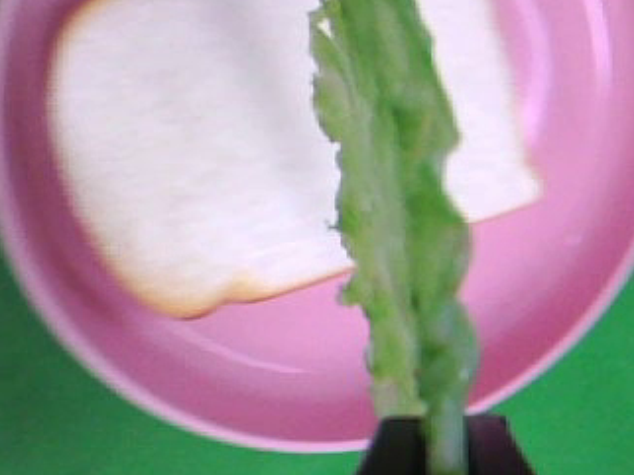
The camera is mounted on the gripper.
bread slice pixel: (201, 136)
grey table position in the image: grey table not visible
